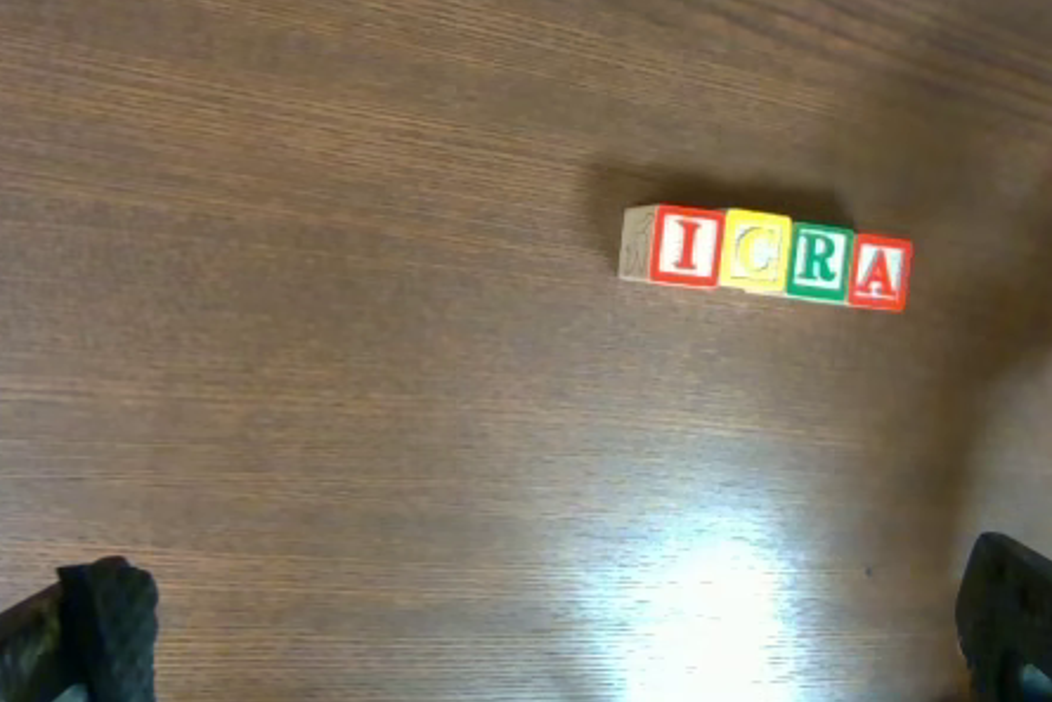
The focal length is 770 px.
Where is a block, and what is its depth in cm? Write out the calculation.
Location: (755, 239)
Endpoints: (751, 289), (759, 213)
Size in pixels = √((759 - 751)² + (289 - 213)²) = 76 px
Actual size ≈ 3.0 cm
Depth = focal length × actual size / size in pixels = 770 × 3.0 / 76 = 30.4 cm
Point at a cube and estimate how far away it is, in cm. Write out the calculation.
Location: (670, 232)
Endpoints: (623, 240), (720, 250)
Size in pixels = √((720 - 623)² + (250 - 240)²) = 98 px
Actual size ≈ 3.8 cm
Depth = focal length × actual size / size in pixels = 770 × 3.8 / 98 = 29.9 cm
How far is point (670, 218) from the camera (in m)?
0.292
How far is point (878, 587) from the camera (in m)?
0.376
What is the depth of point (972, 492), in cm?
38.9
